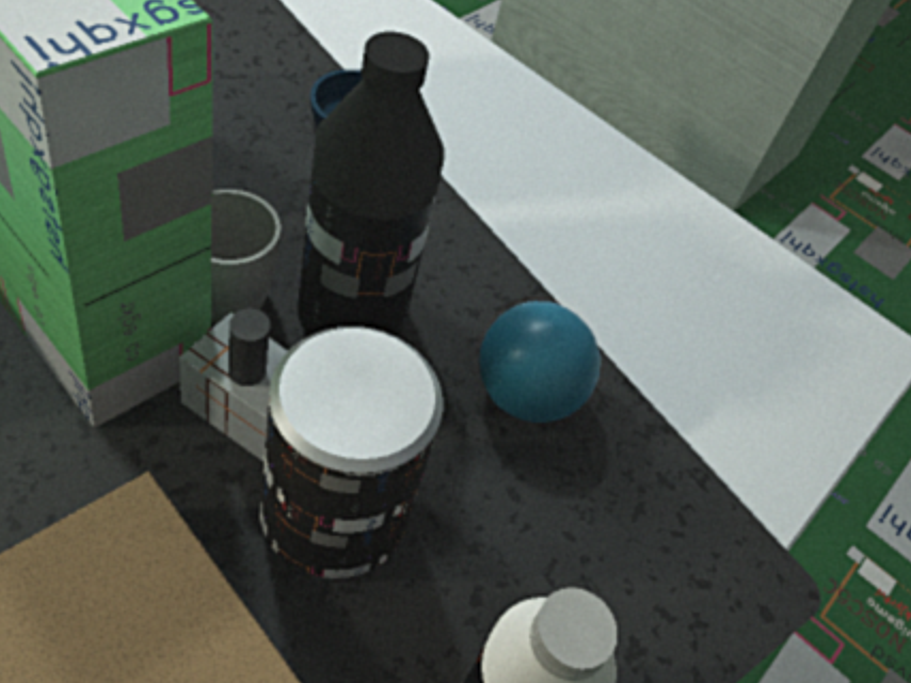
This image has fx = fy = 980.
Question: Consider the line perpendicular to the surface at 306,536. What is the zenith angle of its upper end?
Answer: Approximately 90°.

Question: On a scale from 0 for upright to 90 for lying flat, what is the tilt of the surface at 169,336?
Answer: Approximately 0°.

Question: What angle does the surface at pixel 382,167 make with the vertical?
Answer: Approximately 28°.

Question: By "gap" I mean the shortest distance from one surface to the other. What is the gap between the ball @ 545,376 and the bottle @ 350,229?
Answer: Approximately 1.9 in.

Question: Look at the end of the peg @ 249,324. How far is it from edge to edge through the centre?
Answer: Approximately 0.7 in.

